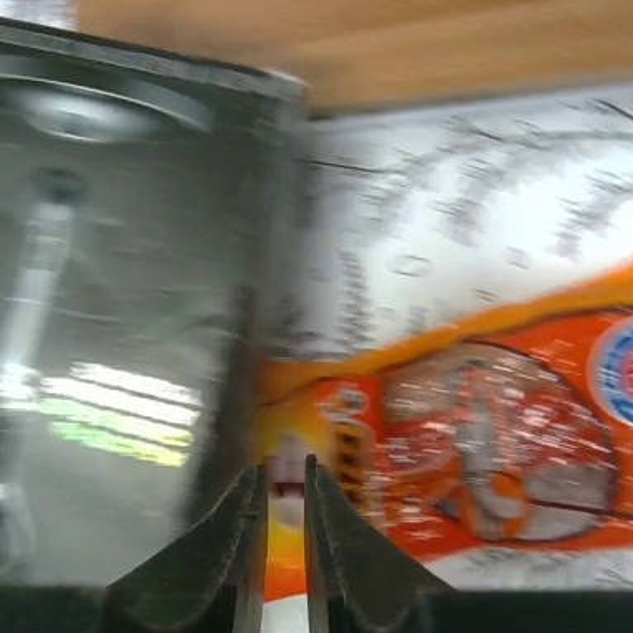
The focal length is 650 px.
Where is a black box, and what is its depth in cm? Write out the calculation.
Location: (38, 364)
Endpoints: (5, 556), (108, 42)
Span in pixels = sqrt((108 - 5)^2 + (556 - 42)^2) = 524 px
Physical span ≈ 12.2 cm
Distance = focal length * physical span / span in pixels = 650 * 12.2 / 524 = 15.1 cm
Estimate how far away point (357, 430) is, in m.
0.175
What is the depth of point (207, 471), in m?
0.149
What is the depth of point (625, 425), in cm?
14.3
